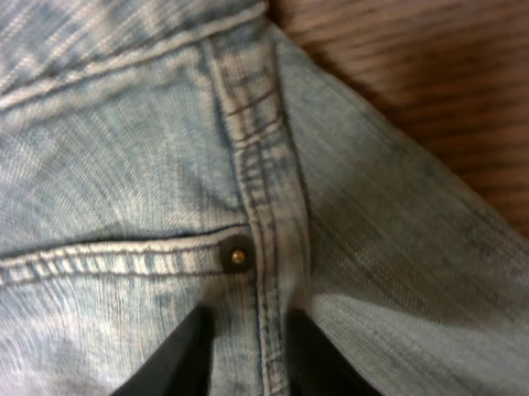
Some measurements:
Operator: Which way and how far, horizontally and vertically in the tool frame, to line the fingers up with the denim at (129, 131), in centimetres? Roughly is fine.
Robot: left by 3, then up by 5
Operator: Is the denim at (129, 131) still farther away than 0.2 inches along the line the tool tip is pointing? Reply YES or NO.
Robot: YES
